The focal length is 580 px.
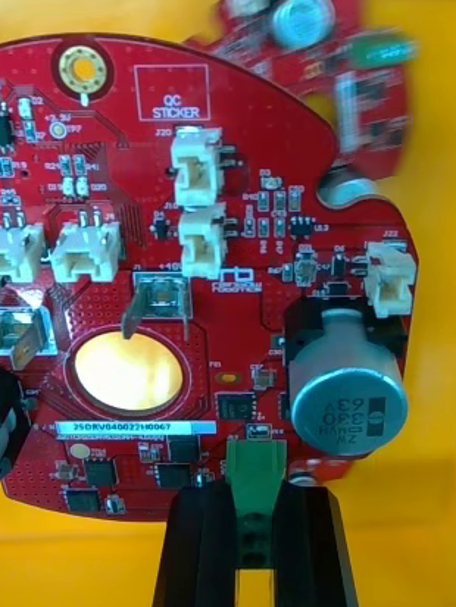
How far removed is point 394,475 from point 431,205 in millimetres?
145

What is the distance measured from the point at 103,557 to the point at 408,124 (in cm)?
24.8

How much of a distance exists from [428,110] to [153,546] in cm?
24.1

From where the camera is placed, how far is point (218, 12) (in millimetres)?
177

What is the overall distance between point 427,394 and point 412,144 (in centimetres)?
12.1

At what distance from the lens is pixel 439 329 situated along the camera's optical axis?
254 mm

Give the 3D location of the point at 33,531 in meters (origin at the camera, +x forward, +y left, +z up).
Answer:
(0.303, 0.095, -0.111)

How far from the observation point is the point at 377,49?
17.9cm

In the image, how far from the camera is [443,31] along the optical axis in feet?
0.622

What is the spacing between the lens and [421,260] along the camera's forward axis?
0.236 metres

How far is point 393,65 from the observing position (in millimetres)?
191

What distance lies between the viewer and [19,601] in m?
0.286

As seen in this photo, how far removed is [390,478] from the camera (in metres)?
0.298

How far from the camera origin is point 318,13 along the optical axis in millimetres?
164

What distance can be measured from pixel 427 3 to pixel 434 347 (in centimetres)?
14.5

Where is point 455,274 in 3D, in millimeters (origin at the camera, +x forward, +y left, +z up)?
(240, -96, 12)

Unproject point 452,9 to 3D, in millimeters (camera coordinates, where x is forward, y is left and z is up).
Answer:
(186, -78, 102)

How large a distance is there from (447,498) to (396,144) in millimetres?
191
